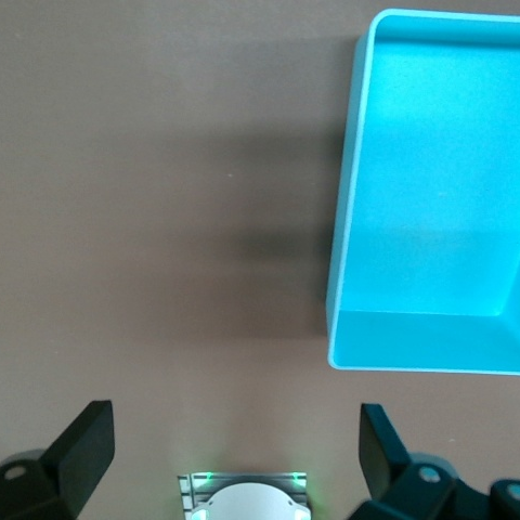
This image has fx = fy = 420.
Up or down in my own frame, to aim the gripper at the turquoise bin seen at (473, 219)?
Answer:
It's up.
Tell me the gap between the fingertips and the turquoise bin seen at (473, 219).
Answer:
Close to 39.8 cm.
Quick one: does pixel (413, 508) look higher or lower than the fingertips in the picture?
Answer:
In the picture, pixel (413, 508) appears lower than the fingertips.
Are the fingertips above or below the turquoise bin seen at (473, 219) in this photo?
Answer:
In the photo, the fingertips are below the turquoise bin seen at (473, 219).
